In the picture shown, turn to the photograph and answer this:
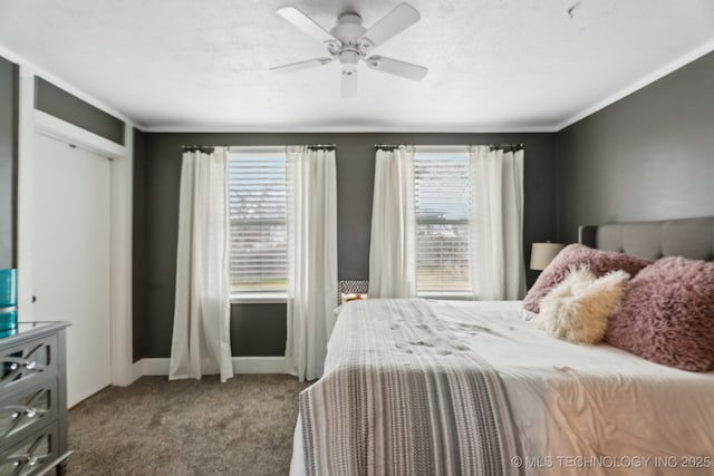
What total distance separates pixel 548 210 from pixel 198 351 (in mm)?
3794

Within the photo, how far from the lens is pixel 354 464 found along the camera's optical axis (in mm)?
1035

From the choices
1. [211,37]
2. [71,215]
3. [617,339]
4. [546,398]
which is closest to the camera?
[546,398]

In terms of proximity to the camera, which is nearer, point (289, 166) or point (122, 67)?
point (122, 67)

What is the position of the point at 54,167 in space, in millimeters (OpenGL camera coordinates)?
(-2286, 531, -2363)

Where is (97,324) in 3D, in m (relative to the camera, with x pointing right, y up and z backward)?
(-2.31, -0.77, -2.79)

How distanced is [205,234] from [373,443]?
265 cm

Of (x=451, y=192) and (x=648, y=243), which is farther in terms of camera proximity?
(x=451, y=192)

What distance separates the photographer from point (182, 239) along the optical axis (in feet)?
10.0

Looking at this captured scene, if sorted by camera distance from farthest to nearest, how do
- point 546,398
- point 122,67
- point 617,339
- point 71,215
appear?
point 71,215
point 122,67
point 617,339
point 546,398

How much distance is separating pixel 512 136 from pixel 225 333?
11.5 feet

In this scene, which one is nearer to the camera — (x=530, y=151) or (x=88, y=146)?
(x=88, y=146)

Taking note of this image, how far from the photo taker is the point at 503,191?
3.14 meters

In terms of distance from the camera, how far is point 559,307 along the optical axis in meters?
1.65

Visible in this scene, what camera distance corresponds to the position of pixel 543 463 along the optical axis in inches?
40.7

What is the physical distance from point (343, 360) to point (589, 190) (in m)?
2.81

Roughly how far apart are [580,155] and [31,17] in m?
3.96

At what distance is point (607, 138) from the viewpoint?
2.59 m

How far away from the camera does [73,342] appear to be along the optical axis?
8.41 ft

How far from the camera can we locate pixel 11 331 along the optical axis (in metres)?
1.58

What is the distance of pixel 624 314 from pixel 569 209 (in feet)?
6.35

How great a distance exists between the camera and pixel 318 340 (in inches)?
121

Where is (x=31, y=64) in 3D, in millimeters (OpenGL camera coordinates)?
(-2082, 1114, -2004)
